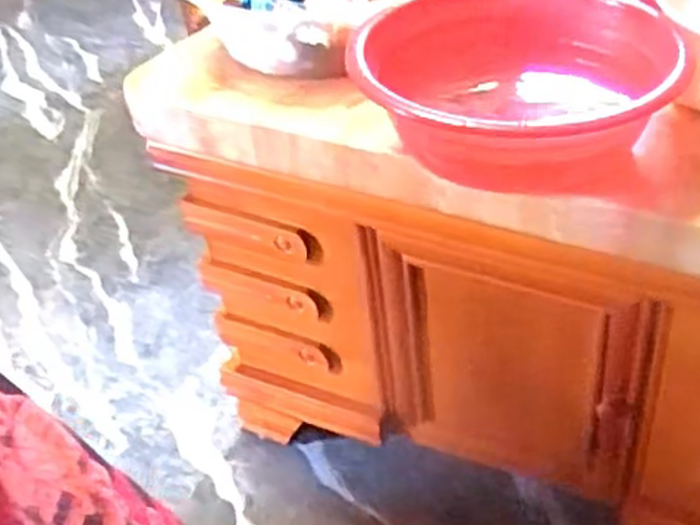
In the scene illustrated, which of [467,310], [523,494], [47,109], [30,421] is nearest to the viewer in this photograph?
[30,421]

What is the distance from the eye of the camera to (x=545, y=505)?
1.154 m

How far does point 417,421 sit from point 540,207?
478mm

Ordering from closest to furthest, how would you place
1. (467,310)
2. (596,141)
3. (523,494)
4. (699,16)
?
(596,141), (699,16), (467,310), (523,494)

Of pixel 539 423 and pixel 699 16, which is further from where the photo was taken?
pixel 539 423

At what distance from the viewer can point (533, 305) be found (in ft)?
3.134

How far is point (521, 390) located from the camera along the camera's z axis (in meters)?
1.062

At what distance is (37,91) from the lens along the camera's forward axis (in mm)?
2439

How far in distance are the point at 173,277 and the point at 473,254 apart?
37.36 inches

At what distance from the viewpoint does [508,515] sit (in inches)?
46.64

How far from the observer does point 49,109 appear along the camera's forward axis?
234.4 centimetres

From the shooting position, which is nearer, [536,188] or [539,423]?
[536,188]

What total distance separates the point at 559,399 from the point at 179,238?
0.965m

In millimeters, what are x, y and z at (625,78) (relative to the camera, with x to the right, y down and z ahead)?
(288, -191, 867)

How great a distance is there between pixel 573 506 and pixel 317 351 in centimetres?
41.0

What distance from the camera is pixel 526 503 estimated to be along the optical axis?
117.0cm

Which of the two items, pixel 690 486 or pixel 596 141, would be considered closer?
pixel 596 141

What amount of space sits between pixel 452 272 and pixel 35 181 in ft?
5.219

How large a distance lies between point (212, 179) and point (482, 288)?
0.337m

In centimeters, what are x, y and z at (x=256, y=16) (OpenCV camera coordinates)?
(-9.1, -25.4, 93.6)

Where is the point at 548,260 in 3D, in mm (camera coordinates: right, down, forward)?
(197, -2, 823)

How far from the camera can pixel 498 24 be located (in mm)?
889

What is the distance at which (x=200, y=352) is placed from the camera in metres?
1.557
